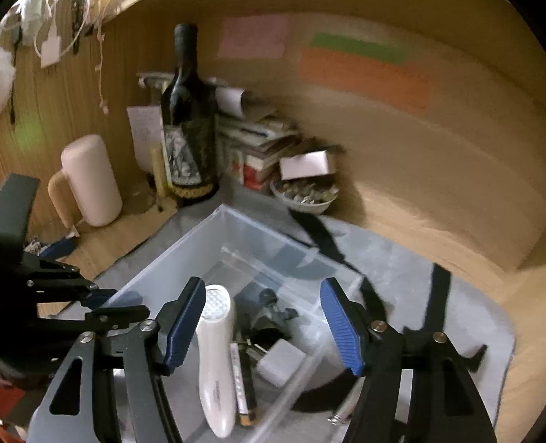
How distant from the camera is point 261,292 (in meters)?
0.23

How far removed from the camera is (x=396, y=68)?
22.5 centimetres

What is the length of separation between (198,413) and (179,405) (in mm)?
20

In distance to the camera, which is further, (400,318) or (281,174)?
(281,174)

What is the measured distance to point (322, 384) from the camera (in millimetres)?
173

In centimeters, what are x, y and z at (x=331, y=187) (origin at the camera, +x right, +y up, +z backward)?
(9.3, 5.4, -34.5)

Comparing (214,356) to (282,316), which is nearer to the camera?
(214,356)

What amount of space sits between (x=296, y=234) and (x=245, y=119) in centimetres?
19.2

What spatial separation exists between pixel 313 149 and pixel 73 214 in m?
0.44

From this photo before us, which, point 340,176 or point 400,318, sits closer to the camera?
point 400,318

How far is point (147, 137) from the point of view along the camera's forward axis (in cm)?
34.7

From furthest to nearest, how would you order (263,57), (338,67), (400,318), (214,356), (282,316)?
(263,57) → (338,67) → (400,318) → (282,316) → (214,356)

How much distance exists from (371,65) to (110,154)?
18.31 inches

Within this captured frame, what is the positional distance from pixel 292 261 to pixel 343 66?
29.4 cm

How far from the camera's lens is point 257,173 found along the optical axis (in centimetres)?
33.0

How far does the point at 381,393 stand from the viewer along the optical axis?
0.143 ft

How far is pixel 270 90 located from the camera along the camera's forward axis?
0.35 meters

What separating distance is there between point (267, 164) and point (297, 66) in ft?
0.59

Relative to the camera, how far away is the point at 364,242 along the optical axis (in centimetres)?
32.2

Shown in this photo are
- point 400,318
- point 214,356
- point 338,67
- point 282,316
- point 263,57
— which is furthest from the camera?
point 263,57

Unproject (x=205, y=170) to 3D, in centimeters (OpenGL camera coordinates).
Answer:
(-9.4, 7.2, -29.4)

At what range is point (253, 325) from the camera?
21.5cm

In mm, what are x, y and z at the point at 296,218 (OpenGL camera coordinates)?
(35, 4, -328)
